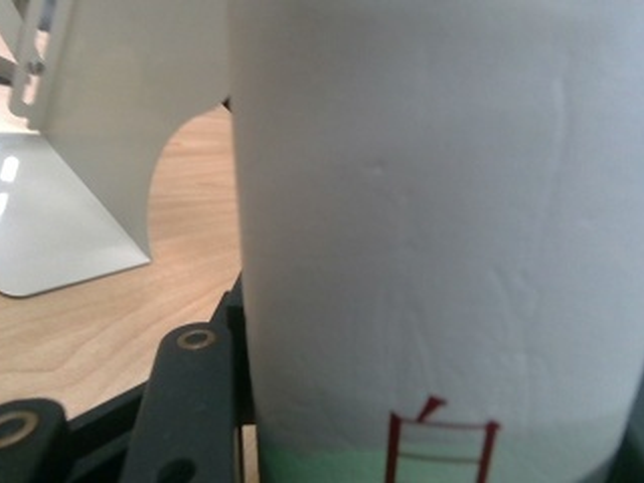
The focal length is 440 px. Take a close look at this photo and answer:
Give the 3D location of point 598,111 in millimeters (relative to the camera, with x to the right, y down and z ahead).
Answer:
(28, -13, 44)

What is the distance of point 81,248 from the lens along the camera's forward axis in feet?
0.834

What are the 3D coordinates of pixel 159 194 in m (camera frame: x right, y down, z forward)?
(-0.129, -0.038, 0.349)

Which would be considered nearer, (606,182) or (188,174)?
(606,182)

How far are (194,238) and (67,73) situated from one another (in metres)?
0.135

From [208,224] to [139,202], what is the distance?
0.085 metres

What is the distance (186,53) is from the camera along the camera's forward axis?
236 mm

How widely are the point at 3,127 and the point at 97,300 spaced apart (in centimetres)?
15.3

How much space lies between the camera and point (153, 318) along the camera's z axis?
0.251 meters

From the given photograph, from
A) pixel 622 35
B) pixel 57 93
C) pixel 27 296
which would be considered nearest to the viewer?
pixel 622 35

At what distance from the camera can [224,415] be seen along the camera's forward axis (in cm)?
6.1

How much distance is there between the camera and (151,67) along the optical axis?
9.77 inches

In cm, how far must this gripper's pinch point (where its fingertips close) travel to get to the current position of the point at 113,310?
18.1

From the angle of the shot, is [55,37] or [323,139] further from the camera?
[55,37]

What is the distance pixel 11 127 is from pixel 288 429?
328 millimetres

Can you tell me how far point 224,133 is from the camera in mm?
504

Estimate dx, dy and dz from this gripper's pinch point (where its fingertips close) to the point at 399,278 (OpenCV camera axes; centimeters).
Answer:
(-0.4, -0.2, -6.1)

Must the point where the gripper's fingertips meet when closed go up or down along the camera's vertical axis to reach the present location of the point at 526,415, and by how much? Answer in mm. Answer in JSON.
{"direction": "down", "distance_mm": 16}

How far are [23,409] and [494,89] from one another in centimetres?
7.6

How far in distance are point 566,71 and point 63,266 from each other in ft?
0.845

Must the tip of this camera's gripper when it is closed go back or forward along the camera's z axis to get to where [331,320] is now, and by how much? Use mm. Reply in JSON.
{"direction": "back", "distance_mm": 56}

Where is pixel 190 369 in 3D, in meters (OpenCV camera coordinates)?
(-0.021, 0.021, 0.071)

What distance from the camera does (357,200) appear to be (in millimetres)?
50

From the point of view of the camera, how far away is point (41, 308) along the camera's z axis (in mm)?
216

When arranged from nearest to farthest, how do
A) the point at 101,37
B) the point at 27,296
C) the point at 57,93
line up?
the point at 27,296 → the point at 101,37 → the point at 57,93

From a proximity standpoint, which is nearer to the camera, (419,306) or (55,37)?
(419,306)

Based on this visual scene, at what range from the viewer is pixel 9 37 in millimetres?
264
